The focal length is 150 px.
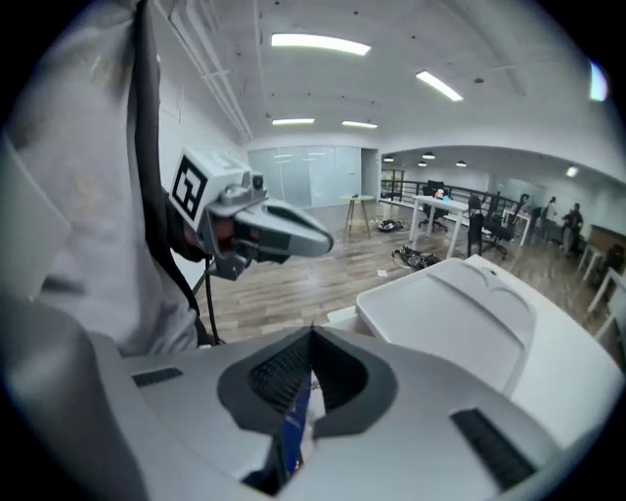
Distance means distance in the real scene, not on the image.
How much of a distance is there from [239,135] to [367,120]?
4543mm

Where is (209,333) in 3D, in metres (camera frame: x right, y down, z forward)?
(-0.883, 0.676, 1.008)

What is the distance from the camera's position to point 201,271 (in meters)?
1.734

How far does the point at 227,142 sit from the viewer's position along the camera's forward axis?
112.63 inches

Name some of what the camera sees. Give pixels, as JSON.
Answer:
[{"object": "thin blue packet", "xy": [291, 432]}]

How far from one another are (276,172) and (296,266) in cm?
431.1

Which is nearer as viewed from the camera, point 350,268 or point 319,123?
point 350,268

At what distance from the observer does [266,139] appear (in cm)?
413.5

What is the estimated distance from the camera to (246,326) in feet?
3.588

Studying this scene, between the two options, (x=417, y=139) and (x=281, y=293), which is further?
(x=417, y=139)

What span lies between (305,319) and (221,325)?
2.441ft

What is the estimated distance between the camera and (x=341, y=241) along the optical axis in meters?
2.513

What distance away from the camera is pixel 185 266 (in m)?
1.400

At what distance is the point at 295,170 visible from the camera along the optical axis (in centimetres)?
487.0

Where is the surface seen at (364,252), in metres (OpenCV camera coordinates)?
(0.725, -0.006, 2.075)

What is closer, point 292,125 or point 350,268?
point 350,268

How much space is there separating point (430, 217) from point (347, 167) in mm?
4010

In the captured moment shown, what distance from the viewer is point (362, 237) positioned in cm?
259.7
